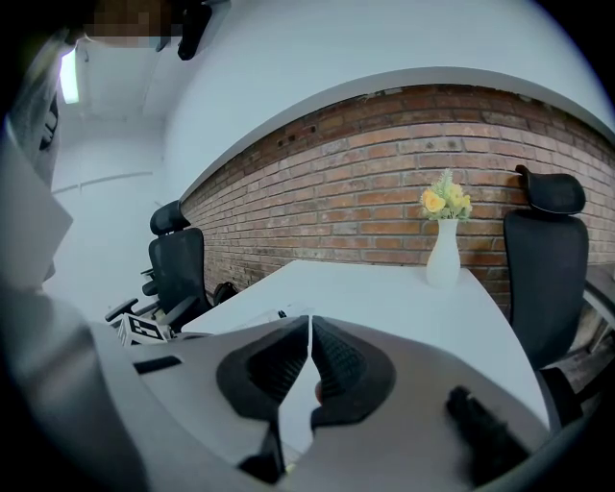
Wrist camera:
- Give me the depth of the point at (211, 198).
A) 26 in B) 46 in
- B) 46 in
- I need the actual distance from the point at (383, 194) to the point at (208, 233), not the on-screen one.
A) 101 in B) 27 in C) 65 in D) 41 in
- C) 65 in
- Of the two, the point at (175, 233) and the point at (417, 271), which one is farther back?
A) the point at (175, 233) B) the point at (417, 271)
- A) the point at (175, 233)
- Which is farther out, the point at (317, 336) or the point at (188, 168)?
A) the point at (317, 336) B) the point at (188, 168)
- B) the point at (188, 168)
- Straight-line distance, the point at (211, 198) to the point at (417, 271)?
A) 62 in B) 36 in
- A) 62 in
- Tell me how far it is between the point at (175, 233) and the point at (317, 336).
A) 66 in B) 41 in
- B) 41 in
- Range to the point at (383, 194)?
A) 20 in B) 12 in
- A) 20 in
